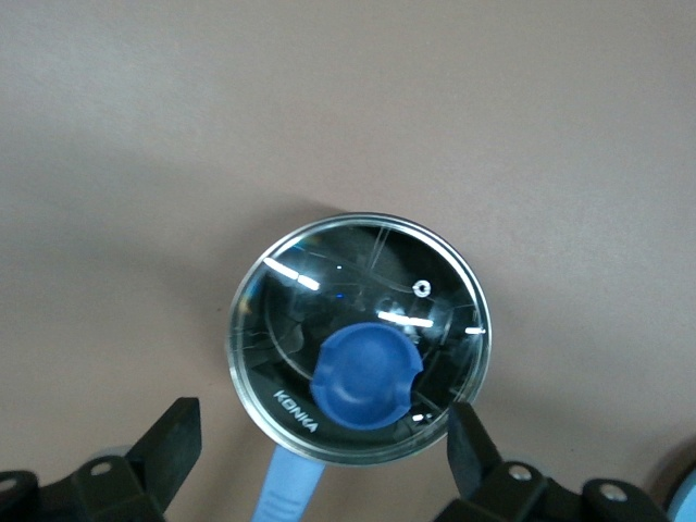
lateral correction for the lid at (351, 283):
Right.
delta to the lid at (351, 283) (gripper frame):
0.010 m right / 0.035 m up / 0.157 m forward.
